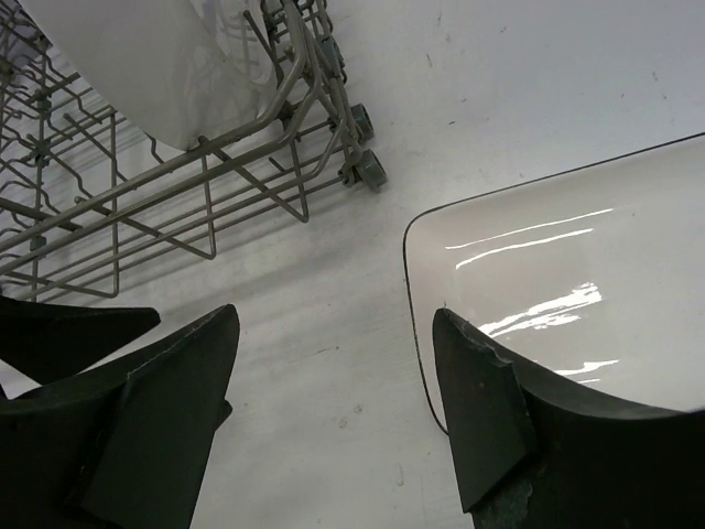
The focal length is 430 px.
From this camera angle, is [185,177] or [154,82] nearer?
[154,82]

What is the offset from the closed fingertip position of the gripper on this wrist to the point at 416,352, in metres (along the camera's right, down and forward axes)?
(0.048, 0.036, 0.133)

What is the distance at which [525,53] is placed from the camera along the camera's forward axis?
0.34 meters

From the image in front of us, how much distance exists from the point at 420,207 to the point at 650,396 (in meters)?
0.19

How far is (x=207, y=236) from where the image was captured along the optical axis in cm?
40.6

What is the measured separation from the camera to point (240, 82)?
22.2 centimetres

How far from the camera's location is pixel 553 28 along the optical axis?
0.34m

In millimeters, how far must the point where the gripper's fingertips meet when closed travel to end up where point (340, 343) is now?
188

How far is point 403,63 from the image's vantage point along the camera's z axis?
1.250 ft

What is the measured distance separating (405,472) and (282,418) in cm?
10.2

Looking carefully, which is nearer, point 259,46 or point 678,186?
point 678,186

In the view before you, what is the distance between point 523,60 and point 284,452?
359mm

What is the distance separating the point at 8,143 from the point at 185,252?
29.4 cm

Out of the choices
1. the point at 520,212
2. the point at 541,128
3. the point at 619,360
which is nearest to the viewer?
the point at 619,360

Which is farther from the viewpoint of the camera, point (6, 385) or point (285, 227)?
point (6, 385)

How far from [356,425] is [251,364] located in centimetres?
10.3

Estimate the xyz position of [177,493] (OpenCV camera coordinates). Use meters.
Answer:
(-0.041, 0.052, 0.100)

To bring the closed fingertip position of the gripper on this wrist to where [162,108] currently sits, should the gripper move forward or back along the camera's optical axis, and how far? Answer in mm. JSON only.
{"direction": "forward", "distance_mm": 42}

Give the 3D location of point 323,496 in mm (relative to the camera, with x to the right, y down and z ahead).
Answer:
(-21, 161, 307)

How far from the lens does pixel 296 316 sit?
35.3 centimetres

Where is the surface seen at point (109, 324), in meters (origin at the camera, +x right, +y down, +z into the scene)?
(-0.153, 0.034, 0.269)

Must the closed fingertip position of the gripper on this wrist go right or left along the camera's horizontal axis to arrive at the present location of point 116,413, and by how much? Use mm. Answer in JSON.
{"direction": "left", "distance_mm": 34}

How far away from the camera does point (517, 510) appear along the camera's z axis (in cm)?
7.8

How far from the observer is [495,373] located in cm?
9.0

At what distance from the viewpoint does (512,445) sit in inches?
3.08

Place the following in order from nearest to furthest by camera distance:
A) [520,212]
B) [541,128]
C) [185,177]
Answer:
[520,212] < [541,128] < [185,177]

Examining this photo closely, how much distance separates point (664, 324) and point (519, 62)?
223 mm
